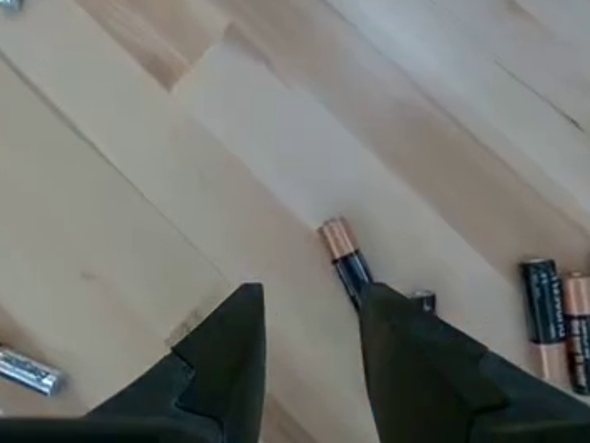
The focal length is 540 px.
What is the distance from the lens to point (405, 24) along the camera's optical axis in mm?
240

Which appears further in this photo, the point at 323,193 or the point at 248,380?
the point at 323,193

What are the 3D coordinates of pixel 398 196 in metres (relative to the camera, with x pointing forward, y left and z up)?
(0.242, -0.045, 0.011)

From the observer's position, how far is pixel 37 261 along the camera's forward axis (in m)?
0.261

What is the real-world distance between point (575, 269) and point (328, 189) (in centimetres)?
10.9

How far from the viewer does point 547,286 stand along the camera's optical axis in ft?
0.741

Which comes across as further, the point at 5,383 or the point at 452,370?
the point at 5,383

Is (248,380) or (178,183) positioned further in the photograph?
(178,183)

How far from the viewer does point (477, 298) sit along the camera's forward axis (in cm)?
23.9

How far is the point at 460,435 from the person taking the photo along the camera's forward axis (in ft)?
0.211

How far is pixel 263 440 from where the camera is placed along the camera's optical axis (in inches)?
9.86

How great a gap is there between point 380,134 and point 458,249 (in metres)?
0.061

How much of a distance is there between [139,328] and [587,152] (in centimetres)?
21.4

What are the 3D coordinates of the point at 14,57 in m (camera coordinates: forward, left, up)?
(0.260, 0.141, 0.082)

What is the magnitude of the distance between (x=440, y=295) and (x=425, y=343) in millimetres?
169

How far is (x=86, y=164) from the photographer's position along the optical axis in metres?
0.257

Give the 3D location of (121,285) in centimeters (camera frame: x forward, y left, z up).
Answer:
(25.6, 8.4, -3.1)

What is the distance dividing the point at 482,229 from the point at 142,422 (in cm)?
22.2

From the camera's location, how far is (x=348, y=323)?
0.804ft

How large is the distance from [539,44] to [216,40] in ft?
0.461

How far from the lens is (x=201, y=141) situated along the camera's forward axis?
25.1 cm
